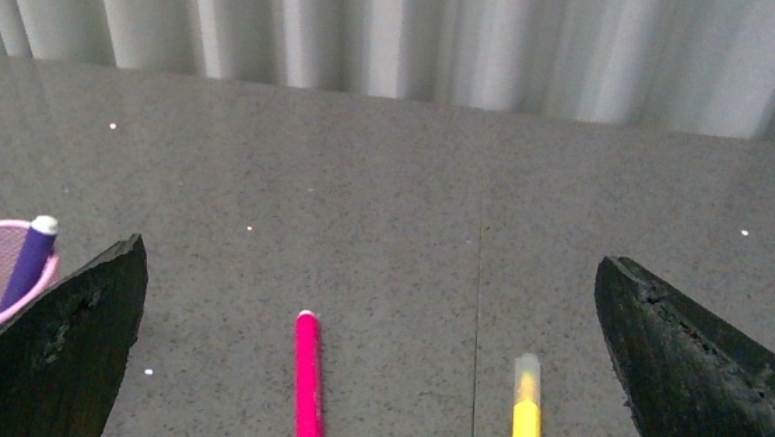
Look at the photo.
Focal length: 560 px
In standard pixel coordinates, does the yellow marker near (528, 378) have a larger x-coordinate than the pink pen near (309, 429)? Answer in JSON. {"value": "yes"}
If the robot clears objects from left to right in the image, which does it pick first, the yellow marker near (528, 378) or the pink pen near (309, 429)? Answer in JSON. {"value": "the pink pen"}
